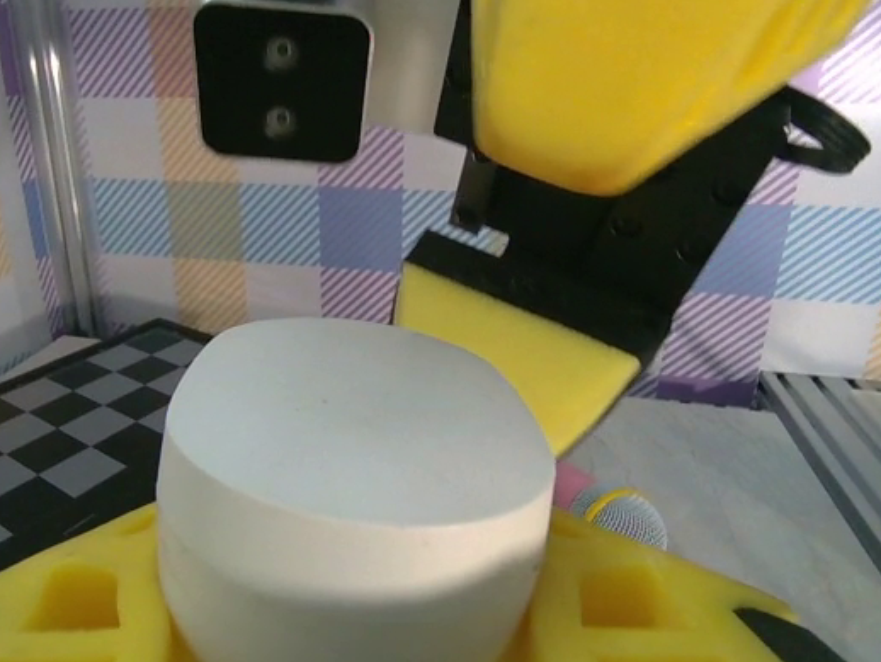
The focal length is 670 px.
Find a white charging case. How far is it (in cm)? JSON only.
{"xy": [358, 472], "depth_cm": 5.7}
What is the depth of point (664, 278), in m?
0.154
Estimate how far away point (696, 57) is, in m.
0.062
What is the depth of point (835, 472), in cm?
49.0
